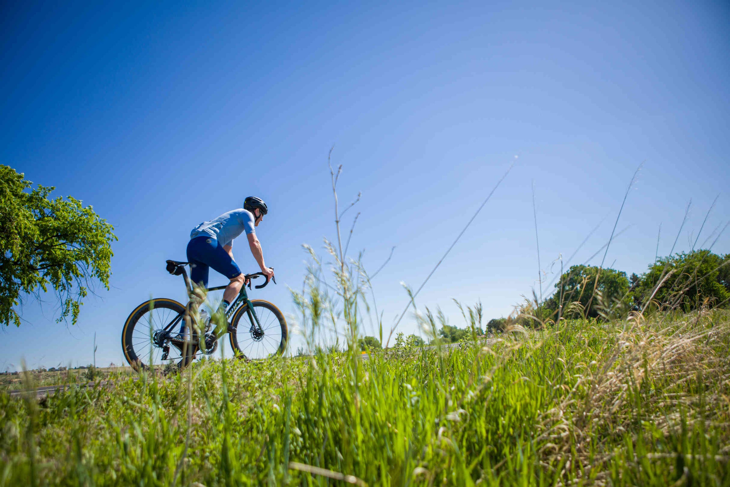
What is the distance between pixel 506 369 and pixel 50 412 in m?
3.26

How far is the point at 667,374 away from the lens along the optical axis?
2.17 meters

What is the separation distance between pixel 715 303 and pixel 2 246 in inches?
1129

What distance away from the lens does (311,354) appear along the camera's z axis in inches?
58.1

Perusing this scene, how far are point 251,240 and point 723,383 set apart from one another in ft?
17.5

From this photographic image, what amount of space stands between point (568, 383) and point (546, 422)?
2.27ft

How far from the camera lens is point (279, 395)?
7.90 feet

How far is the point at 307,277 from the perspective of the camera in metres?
1.54

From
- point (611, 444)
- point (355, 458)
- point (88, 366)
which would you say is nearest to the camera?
point (355, 458)

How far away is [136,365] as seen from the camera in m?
3.61

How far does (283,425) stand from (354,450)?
0.70 meters

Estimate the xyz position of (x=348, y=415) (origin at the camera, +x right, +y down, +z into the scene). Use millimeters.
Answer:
(-82, 837, 1484)

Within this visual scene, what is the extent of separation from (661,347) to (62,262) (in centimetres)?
2928

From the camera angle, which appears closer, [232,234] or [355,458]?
[355,458]

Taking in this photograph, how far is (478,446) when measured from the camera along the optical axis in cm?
147

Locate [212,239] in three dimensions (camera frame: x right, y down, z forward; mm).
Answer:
(-2422, -56, 4824)

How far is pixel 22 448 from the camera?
1.46m

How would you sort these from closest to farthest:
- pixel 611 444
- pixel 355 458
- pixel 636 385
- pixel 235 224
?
pixel 355 458
pixel 611 444
pixel 636 385
pixel 235 224

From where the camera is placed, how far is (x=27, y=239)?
18594 mm

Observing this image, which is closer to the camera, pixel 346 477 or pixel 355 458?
pixel 346 477

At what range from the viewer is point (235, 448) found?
157 cm

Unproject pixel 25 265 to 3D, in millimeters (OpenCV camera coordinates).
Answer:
(-20797, 1332, 18609)
